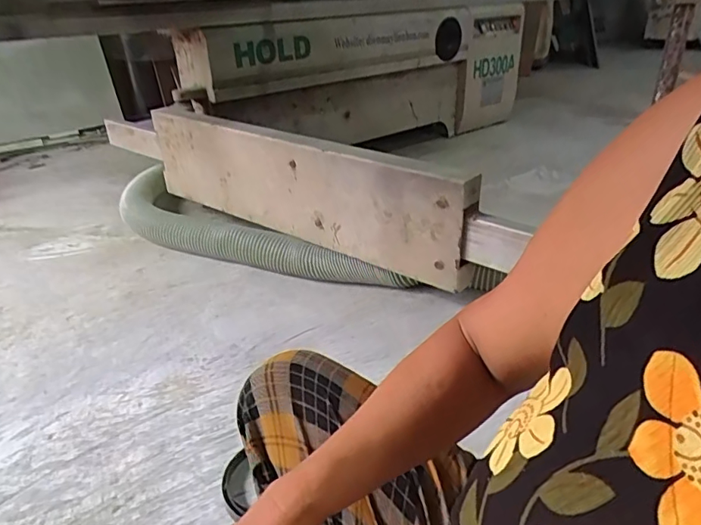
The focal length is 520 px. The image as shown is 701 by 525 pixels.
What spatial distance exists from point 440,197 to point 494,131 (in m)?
1.491

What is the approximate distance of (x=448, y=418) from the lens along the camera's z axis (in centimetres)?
38.1

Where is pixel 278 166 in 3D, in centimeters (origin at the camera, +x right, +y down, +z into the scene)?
(-17.5, -23.5, 126.5)

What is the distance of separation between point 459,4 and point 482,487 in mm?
1925

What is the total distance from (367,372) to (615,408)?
834 mm

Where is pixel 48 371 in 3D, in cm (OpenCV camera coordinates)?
(-60.3, 21.7, 102.9)

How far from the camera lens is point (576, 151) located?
1.868 meters

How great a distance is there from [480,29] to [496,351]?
1891mm

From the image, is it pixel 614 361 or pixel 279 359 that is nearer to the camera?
pixel 614 361

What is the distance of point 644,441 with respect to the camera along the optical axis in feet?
0.640

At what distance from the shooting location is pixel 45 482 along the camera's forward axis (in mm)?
804

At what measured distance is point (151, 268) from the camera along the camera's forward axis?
1.390m

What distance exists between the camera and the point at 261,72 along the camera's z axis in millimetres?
1522

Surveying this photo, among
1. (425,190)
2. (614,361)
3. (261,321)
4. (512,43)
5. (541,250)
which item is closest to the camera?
(614,361)

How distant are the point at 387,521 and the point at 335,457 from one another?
129 mm

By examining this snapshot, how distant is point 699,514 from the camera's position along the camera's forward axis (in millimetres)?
170

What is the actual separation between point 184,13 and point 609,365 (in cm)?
124.2

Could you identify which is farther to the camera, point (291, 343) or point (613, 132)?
point (613, 132)

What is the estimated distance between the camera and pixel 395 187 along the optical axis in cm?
107.2

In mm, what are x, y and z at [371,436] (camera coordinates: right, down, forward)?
(15, 122, 360)

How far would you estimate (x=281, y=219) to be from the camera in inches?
52.96

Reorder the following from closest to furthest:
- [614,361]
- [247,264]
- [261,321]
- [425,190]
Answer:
[614,361]
[425,190]
[261,321]
[247,264]

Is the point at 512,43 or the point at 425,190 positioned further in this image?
the point at 512,43
